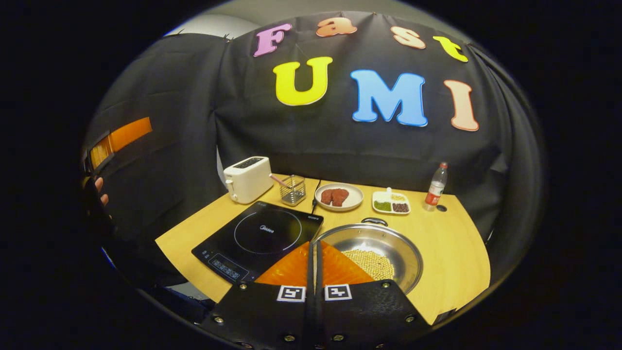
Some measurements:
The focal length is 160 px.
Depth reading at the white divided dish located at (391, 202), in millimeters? 581 mm
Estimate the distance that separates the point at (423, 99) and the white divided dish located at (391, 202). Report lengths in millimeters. 566 mm
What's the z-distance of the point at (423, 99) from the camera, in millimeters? 485 mm
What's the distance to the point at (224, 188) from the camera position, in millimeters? 1114 mm
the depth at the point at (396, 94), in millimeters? 531 mm
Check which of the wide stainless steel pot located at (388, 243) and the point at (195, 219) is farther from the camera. the point at (195, 219)
